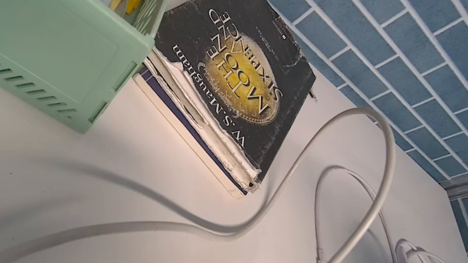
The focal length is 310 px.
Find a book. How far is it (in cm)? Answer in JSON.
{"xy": [226, 75], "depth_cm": 27.3}
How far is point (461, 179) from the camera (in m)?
0.668
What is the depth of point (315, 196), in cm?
34.1
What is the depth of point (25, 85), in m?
0.174
